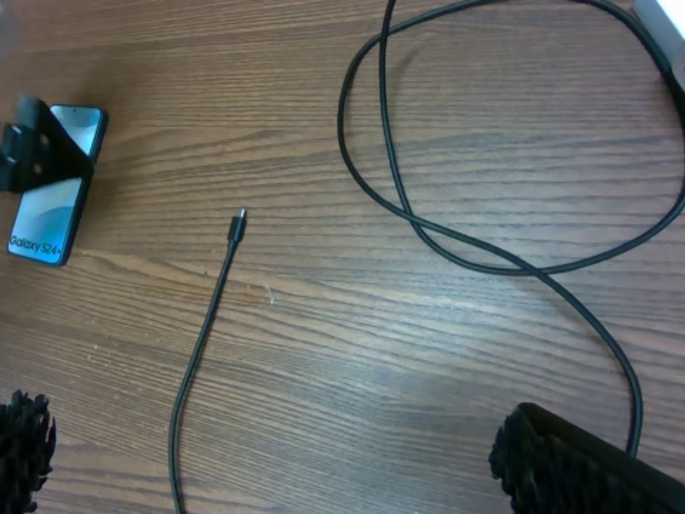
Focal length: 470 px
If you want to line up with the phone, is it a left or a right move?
left
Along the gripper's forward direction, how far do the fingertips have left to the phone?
0.352 m
